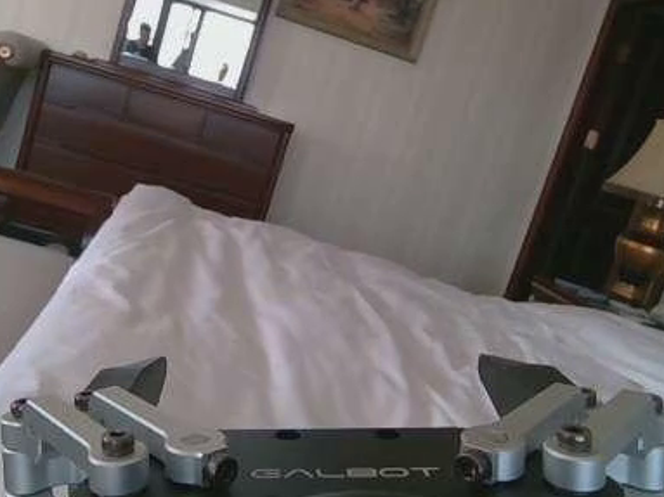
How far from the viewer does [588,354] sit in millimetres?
1528

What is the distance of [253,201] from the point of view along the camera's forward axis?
3137mm

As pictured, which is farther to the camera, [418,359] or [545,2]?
[545,2]

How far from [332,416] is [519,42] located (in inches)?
135.50

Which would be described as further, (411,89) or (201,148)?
(411,89)

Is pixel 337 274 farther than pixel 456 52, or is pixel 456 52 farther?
pixel 456 52

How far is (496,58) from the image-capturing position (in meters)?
3.73

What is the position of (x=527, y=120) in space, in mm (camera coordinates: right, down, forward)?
(1087, -719, 3850)

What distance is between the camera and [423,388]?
0.87m

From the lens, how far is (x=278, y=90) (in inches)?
138.80

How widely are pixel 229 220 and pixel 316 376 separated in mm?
883

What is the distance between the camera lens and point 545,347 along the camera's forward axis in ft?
4.80

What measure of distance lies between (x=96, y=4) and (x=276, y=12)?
89.6cm

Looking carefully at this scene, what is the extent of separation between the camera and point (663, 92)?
359.0 cm

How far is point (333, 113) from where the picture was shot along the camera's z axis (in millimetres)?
3617

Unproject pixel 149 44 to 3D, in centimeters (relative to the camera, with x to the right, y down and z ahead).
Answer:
(-90.6, -102.0, 330.4)

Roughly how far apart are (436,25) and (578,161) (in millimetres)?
1085

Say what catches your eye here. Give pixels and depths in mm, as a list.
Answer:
- dark wooden dresser [149,141]: 2965 mm
- white duvet [302,328]: 936 mm
